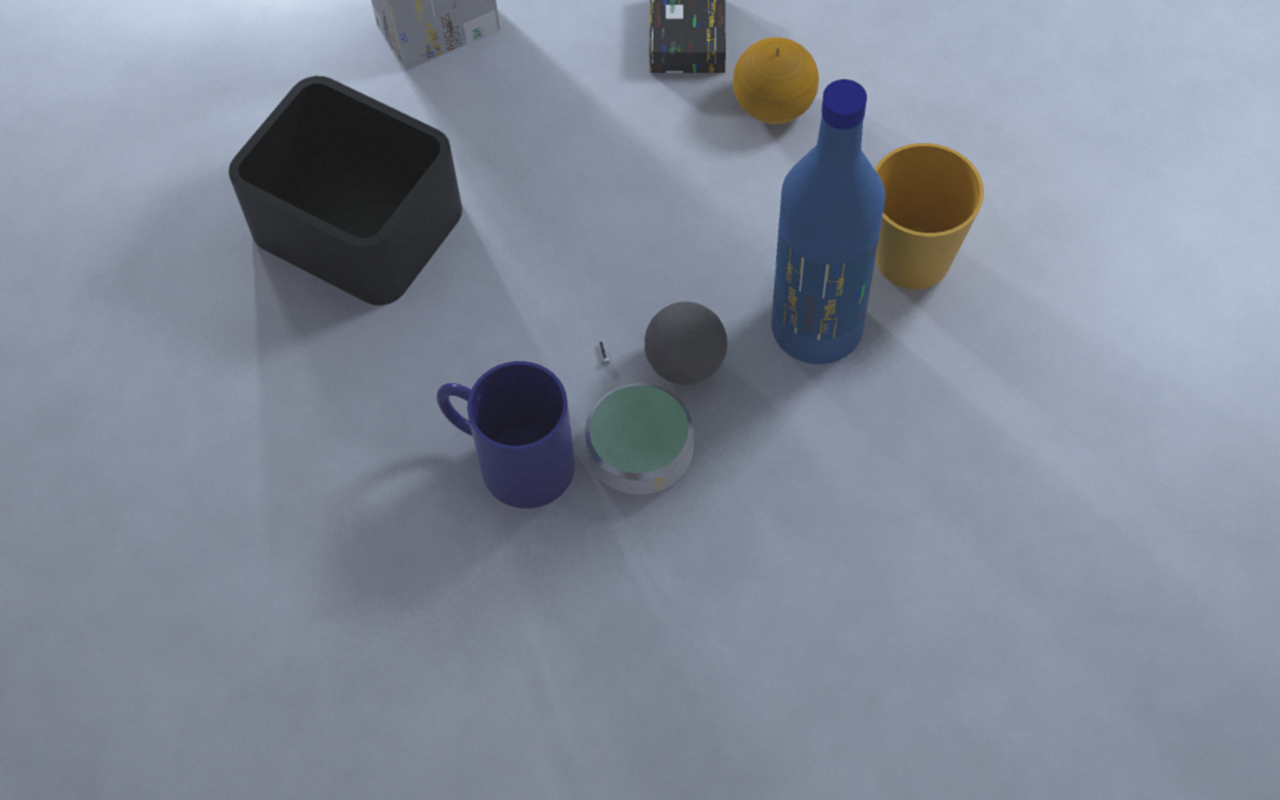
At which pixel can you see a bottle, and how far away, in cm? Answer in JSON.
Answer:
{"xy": [828, 236], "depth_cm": 130.7}

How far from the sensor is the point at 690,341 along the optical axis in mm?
1412

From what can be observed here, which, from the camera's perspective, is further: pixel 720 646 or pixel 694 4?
pixel 694 4

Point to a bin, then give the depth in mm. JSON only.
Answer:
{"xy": [349, 188], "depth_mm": 1562}

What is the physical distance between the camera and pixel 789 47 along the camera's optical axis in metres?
1.542

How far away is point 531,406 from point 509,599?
153mm

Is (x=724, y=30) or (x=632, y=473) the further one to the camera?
(x=724, y=30)

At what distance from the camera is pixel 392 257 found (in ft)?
4.794

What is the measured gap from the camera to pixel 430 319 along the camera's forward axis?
4.923ft

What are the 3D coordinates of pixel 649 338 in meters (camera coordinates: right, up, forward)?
(0.008, 0.049, 1.429)

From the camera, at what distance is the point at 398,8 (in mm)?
1554

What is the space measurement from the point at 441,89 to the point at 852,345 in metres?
0.445

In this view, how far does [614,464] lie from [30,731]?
1.565 ft

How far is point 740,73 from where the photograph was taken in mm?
1548

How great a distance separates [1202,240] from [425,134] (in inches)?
25.77

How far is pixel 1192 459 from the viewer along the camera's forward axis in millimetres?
1422

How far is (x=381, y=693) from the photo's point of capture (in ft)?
4.419

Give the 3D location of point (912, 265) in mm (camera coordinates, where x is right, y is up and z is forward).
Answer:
(220, 109, 1461)

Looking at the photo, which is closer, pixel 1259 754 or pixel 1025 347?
pixel 1259 754
